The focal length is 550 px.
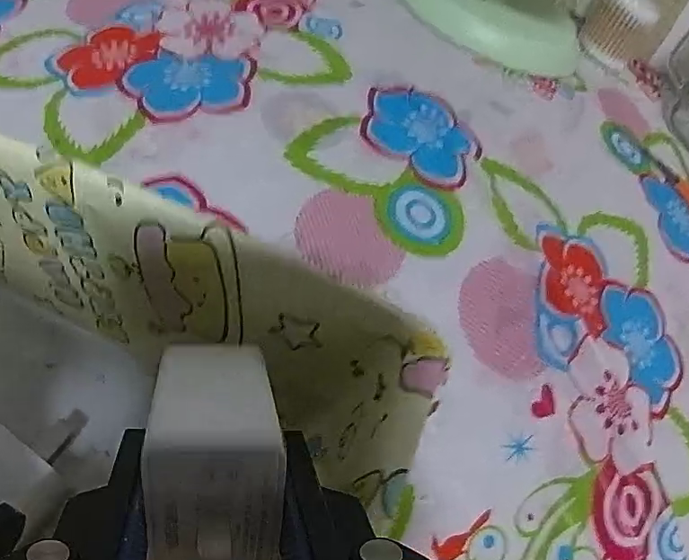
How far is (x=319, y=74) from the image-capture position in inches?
12.60

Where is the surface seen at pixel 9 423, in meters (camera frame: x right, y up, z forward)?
(-0.119, -0.052, 0.168)

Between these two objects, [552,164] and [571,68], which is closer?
[552,164]

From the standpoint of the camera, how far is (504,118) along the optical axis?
34.8 centimetres

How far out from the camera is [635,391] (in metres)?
0.27

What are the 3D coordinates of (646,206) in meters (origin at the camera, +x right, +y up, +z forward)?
(0.218, 0.053, 0.351)

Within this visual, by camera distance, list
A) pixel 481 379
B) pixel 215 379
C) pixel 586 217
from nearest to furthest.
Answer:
1. pixel 215 379
2. pixel 481 379
3. pixel 586 217

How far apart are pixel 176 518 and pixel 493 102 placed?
1.105 ft

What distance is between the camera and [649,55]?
491 mm

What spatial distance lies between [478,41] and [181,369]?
0.36 meters

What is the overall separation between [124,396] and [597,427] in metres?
0.22

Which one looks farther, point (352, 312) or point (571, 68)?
point (571, 68)

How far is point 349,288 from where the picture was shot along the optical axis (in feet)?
0.42

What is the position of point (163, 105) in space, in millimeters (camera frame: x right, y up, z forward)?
(-93, 95, 276)

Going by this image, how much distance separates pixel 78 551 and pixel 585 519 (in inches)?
8.88

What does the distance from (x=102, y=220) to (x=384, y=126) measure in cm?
21.0

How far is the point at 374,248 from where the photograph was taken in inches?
10.29

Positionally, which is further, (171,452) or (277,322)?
(277,322)

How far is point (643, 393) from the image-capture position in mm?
268

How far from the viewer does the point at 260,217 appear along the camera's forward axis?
252 millimetres

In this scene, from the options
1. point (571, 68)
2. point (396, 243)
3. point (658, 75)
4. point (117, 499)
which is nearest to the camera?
point (117, 499)

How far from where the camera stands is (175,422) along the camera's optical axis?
9.9 cm

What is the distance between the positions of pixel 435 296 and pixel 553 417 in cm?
8.1
